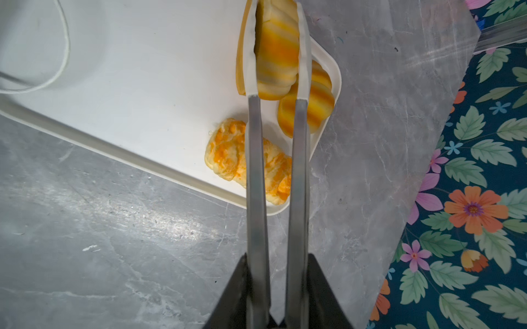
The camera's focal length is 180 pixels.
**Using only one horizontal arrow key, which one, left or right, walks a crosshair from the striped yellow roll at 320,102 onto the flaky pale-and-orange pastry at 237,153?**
Left.

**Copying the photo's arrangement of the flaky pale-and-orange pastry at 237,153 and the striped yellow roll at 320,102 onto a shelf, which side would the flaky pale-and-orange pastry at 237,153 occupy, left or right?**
Left.

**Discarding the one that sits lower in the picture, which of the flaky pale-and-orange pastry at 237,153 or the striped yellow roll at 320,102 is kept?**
The striped yellow roll.

